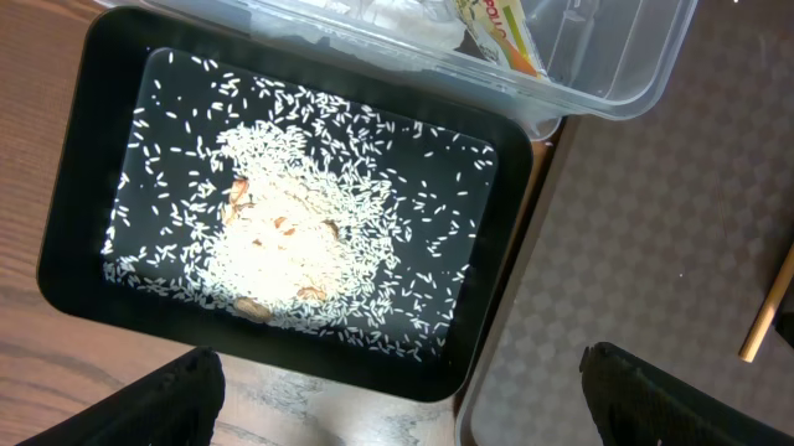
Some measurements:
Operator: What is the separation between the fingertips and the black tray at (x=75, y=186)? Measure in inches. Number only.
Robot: 10.1
